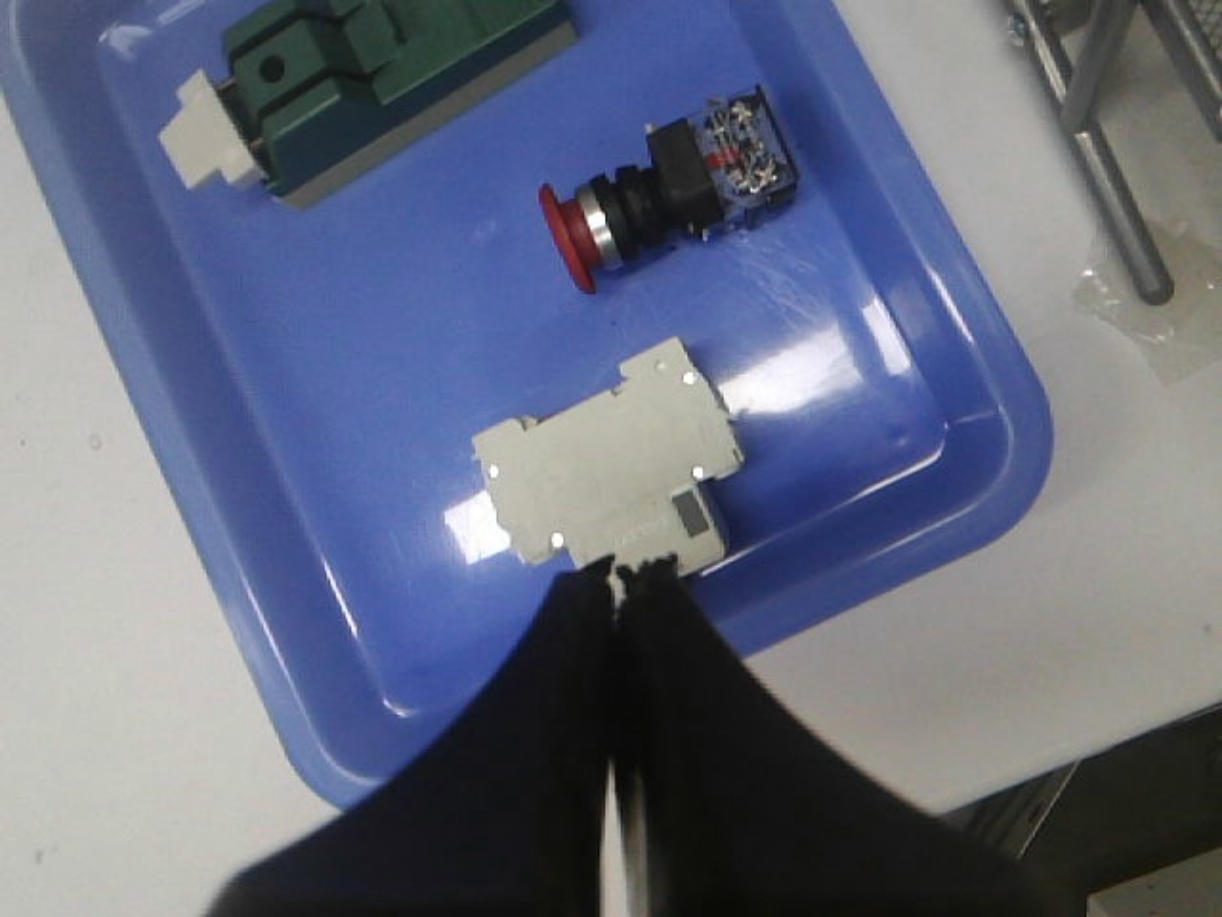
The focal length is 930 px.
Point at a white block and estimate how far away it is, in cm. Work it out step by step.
Position in the image: (606, 465)
Edges: (511, 541), (735, 429)
Span in the image = sqrt((735 - 511)^2 + (541 - 429)^2) = 250 px
Actual span ≈ 7.7 cm
Depth = focal length * actual span / span in the image = 930 * 7.7 / 250 = 28.6 cm
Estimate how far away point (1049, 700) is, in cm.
29.4
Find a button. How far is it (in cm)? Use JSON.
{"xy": [669, 188], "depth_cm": 28.5}
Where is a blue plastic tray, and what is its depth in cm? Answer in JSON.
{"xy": [342, 402], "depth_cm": 34.0}
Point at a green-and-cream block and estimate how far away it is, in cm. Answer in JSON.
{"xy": [361, 75], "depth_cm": 30.1}
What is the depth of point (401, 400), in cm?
33.6
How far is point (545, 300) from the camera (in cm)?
32.7
